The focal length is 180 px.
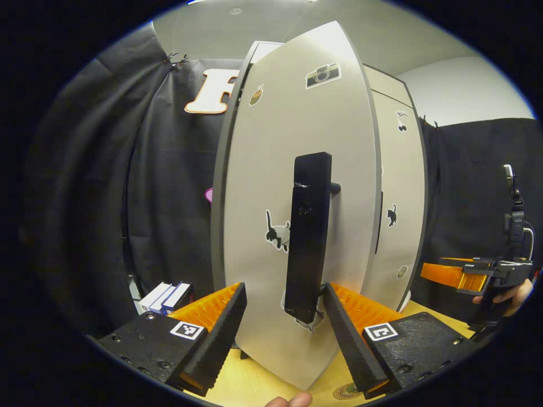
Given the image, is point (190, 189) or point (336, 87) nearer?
point (336, 87)

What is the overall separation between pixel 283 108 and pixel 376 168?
0.511 ft

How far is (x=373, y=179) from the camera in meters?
0.120

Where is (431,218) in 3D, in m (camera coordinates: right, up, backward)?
(1.118, -0.115, -0.893)

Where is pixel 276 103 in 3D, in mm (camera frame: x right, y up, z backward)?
(4, 159, -216)

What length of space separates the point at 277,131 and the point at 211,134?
0.520 metres

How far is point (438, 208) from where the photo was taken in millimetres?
876

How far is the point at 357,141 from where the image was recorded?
130mm

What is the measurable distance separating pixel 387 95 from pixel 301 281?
1.873ft

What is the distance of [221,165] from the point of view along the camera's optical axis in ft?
0.970

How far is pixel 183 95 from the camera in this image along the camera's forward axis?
589 millimetres

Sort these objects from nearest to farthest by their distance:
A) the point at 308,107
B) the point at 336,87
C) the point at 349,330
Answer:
1. the point at 349,330
2. the point at 336,87
3. the point at 308,107

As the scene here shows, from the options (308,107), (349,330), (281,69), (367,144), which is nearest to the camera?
(349,330)

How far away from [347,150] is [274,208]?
11.0 cm

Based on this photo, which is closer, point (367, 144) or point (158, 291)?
point (367, 144)

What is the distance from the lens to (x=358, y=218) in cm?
12.9

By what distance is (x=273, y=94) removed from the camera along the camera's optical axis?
0.225 metres

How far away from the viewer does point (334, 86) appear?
5.72 inches

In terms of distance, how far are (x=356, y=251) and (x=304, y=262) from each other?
0.143 feet

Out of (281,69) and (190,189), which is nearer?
(281,69)

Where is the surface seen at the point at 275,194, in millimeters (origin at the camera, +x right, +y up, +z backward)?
(4, 11, -206)

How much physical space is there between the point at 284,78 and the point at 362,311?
0.321 m

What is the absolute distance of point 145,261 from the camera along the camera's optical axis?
0.537m
